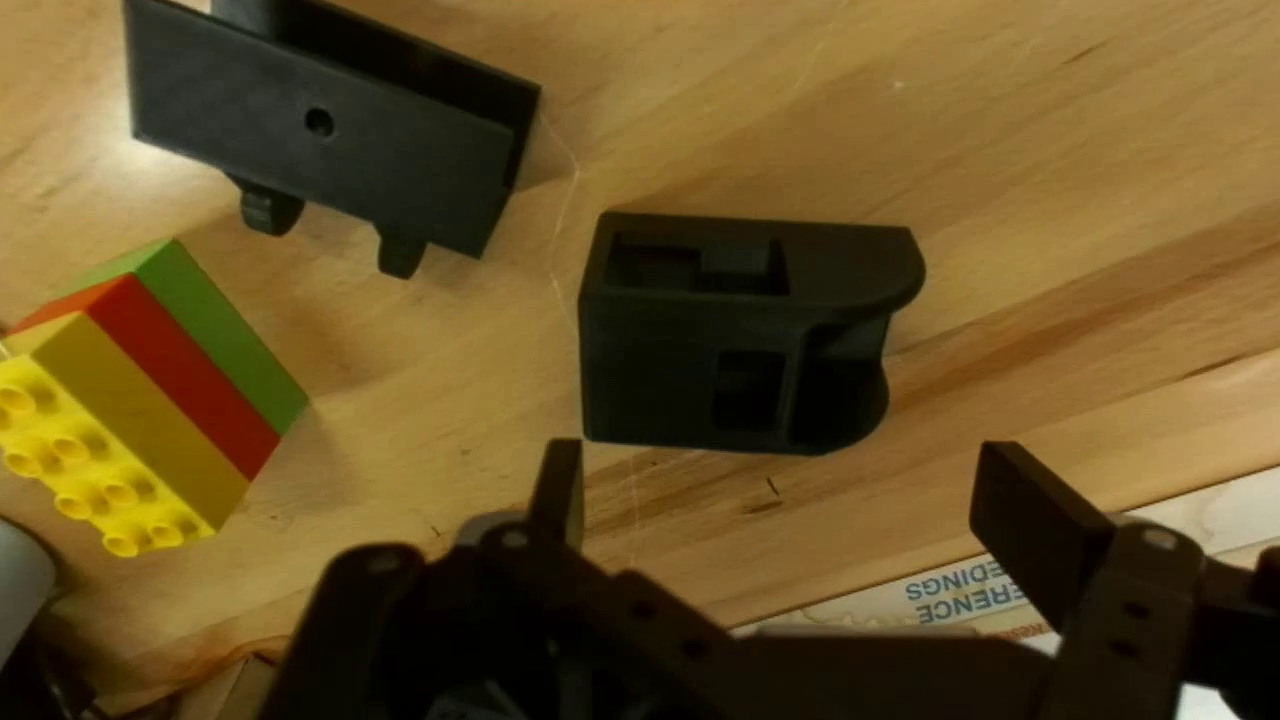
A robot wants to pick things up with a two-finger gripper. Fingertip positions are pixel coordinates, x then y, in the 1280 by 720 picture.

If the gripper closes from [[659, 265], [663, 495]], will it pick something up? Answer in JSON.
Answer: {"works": false, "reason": "finger_hits_object"}

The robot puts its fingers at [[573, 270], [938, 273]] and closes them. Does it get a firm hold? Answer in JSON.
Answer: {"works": true}

